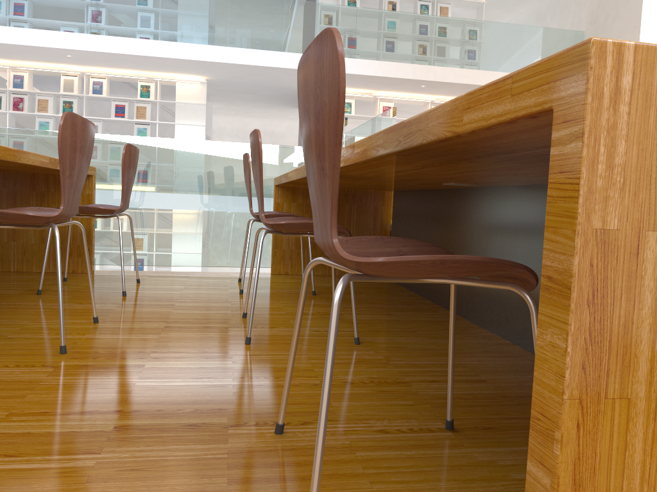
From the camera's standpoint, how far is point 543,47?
8787 mm

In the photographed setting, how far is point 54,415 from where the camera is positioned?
1177 millimetres

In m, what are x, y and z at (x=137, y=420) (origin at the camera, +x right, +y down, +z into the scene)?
(-0.39, 0.36, 1.17)

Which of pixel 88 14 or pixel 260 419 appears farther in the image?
pixel 88 14

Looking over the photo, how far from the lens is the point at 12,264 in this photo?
10.4 feet

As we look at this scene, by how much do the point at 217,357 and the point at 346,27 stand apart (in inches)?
295

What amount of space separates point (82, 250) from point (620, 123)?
321cm

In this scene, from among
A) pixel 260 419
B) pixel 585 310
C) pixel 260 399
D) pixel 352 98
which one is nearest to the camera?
pixel 585 310

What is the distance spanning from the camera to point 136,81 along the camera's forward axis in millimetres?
9024

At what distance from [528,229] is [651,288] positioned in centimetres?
151

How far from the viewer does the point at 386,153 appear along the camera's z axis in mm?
1030

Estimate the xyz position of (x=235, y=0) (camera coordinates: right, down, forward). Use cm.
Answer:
(-129, -343, 795)

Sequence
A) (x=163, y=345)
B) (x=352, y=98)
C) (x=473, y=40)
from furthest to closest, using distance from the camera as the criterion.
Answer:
1. (x=352, y=98)
2. (x=473, y=40)
3. (x=163, y=345)

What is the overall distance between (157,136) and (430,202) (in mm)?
7071

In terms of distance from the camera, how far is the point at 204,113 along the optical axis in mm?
9050

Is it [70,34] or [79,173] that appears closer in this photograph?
[79,173]

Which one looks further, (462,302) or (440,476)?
(462,302)

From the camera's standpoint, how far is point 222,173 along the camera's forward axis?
11.5ft

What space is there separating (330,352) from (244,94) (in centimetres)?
999

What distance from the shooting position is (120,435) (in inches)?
43.0

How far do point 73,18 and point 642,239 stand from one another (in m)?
8.58

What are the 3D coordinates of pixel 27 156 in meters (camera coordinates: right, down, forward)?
(-1.13, -0.34, 2.14)

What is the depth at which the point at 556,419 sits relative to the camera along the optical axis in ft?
1.58
